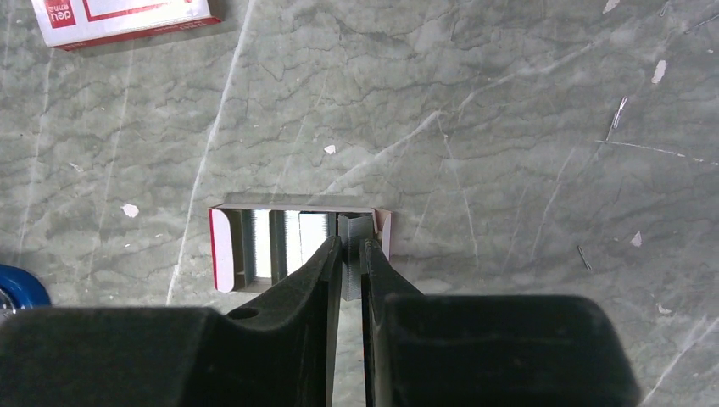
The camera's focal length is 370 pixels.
The camera is separated from the spot at pixel <220, 233> by 0.16 meters.
Measured point to point, the spot at pixel <394, 37> and the spot at pixel <260, 156> are 0.07 meters apart.
The distance of the spot at pixel <119, 276> from the spot at pixel <565, 258> is about 0.21 meters.
The actual distance between the spot at pixel <607, 38> and the spot at pixel <356, 272> is close to 0.13 meters.
The distance from the camera to the spot at pixel <394, 37> is 0.14 meters.
Relative to the camera, the spot at pixel <356, 272> sits at a depth of 0.16 meters.
The spot at pixel <260, 156> sits 0.16 meters from the camera.
